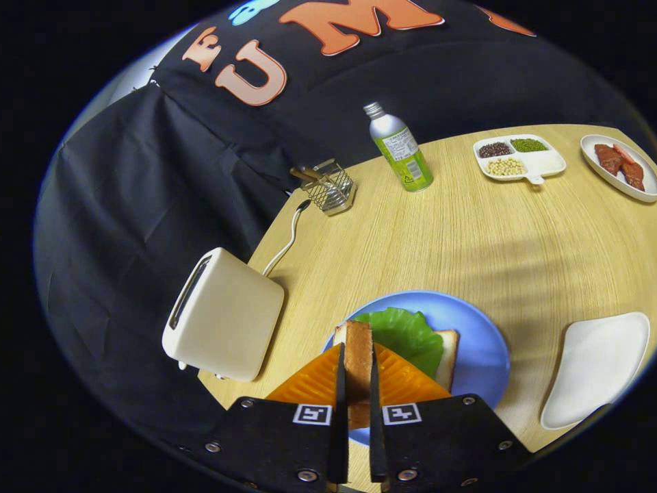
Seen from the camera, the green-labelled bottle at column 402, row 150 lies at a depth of 13 in.
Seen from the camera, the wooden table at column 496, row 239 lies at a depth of 9 in.
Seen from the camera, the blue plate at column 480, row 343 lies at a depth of 6 in.
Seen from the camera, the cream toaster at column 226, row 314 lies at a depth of 12 in.
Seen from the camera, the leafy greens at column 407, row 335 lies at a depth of 7 in.
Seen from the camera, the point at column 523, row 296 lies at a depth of 6 in.
